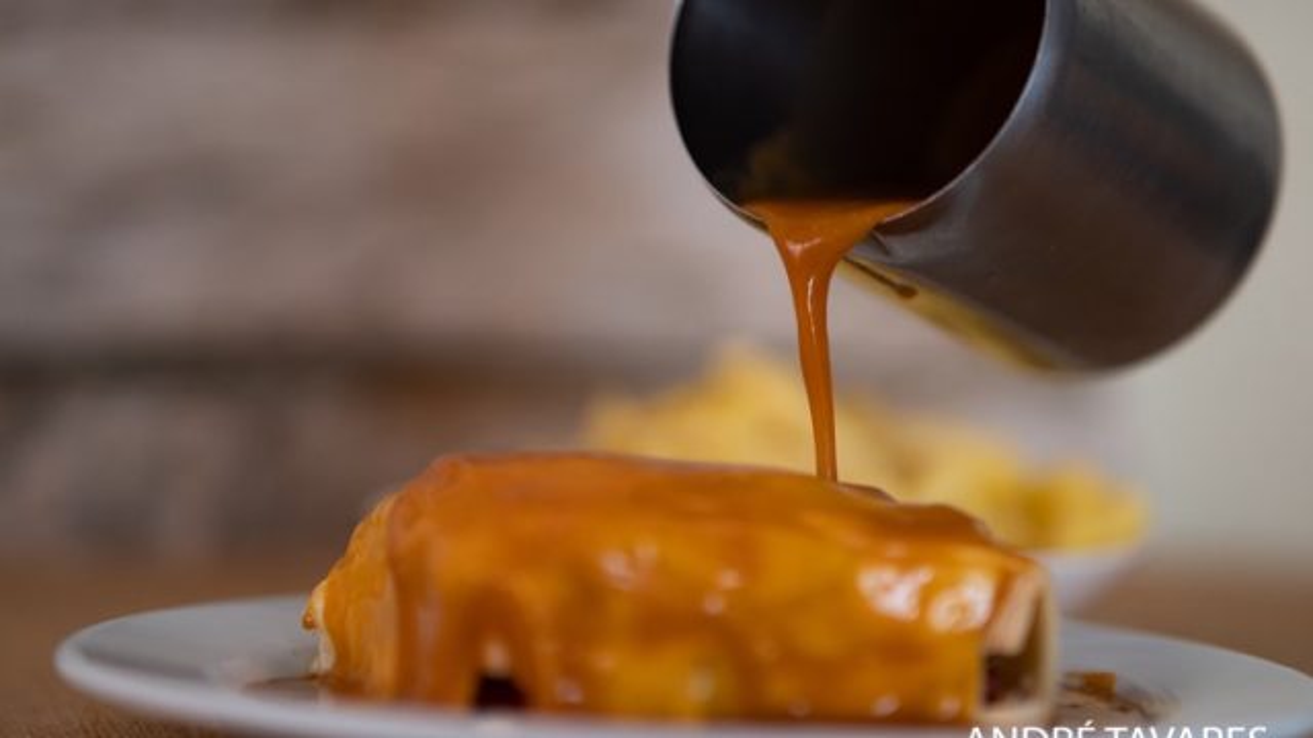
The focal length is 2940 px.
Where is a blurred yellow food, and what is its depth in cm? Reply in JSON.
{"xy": [868, 452], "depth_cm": 78.6}
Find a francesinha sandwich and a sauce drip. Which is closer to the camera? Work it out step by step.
Francesinha sandwich: pixel (682, 597), depth ~ 46.8 cm
Sauce drip: pixel (809, 288), depth ~ 56.9 cm
Compare the depths: 46.8 < 56.9
Answer: francesinha sandwich
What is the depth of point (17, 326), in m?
0.945
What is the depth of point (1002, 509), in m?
0.779
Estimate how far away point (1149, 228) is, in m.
0.570
